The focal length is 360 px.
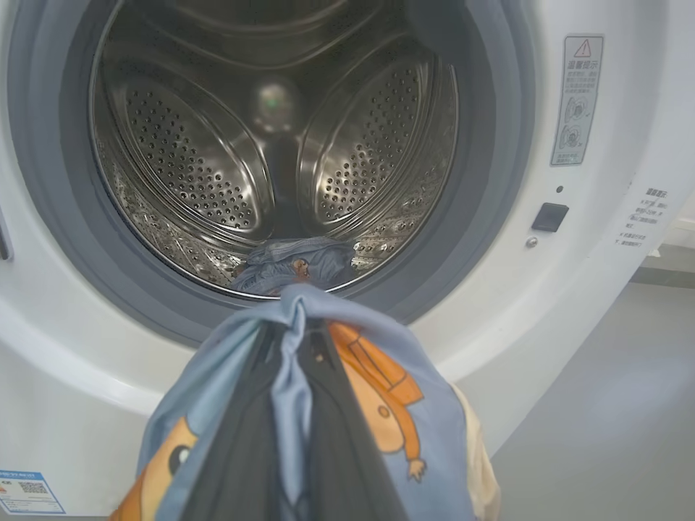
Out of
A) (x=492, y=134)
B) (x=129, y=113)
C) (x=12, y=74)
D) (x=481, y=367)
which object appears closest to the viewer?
(x=12, y=74)

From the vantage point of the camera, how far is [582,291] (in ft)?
1.06

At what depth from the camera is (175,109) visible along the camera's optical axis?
1.688 ft

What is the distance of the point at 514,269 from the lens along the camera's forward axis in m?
0.32

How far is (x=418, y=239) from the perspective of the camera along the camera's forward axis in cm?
35.3

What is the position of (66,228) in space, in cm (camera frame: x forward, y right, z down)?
(21.9, -19.1, -2.2)

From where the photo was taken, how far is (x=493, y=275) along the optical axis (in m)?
0.32

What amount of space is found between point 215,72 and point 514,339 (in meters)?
0.50

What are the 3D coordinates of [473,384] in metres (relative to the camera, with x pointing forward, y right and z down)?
(0.363, 0.121, 0.120)

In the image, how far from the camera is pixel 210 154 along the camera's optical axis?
56.6cm

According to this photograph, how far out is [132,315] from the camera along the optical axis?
267 millimetres

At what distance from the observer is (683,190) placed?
0.29m

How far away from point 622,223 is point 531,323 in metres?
0.10

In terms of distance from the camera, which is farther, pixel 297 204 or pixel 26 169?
pixel 297 204

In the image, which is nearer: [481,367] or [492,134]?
[492,134]

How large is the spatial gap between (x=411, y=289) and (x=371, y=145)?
0.38 m

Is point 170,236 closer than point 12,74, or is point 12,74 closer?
point 12,74

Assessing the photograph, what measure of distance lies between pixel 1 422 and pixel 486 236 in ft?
1.44

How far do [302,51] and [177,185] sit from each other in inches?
11.73

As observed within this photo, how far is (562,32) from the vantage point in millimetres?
223

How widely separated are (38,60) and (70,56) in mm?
16

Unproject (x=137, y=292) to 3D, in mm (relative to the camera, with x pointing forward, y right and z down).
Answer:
(259, -161, 25)

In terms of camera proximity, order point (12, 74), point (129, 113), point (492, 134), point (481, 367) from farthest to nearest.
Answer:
point (129, 113), point (481, 367), point (492, 134), point (12, 74)
